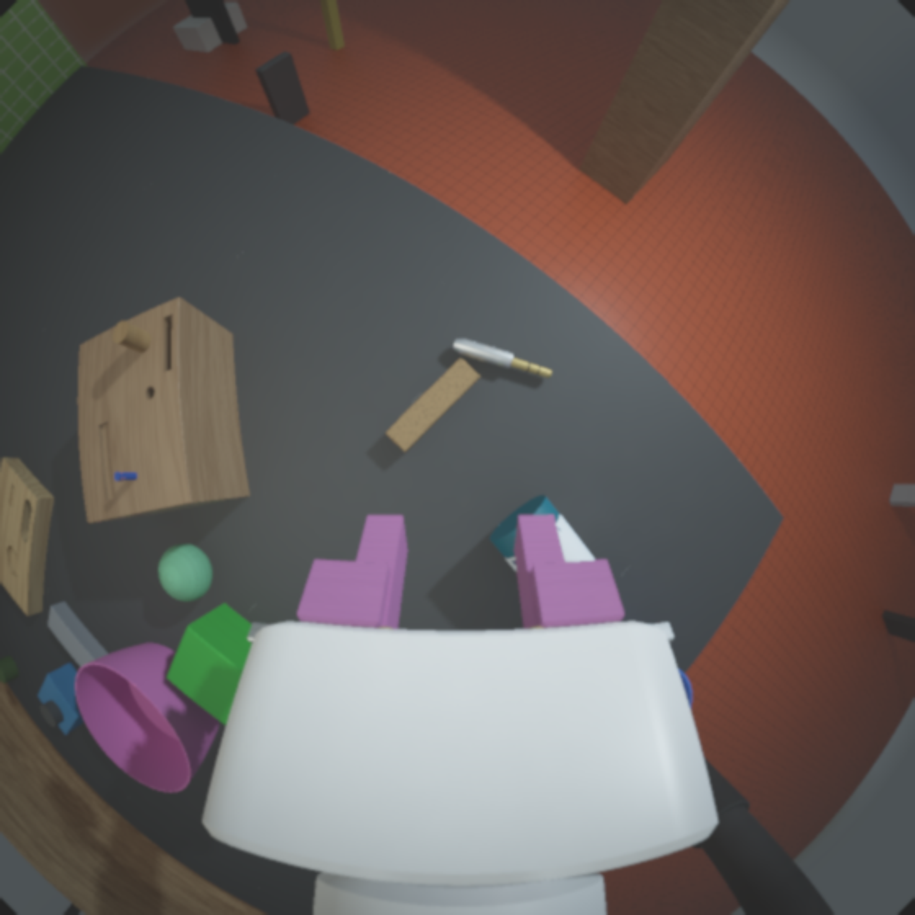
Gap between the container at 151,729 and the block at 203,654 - 1.7 cm
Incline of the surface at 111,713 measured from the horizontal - 83 degrees
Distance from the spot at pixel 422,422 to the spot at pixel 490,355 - 6.5 cm
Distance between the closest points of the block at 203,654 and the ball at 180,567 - 1.3 cm
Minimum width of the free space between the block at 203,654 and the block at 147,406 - 7.8 cm
